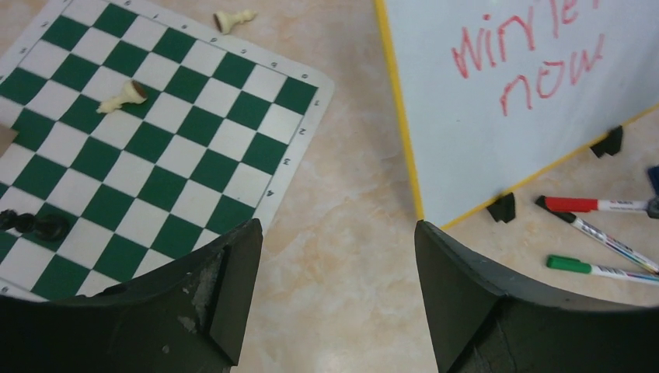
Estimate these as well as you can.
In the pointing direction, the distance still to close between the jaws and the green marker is 2.9 inches.
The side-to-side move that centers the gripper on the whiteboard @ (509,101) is 5.7 inches to the right.
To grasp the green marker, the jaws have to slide right.
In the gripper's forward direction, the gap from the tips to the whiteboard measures 6.0 inches.
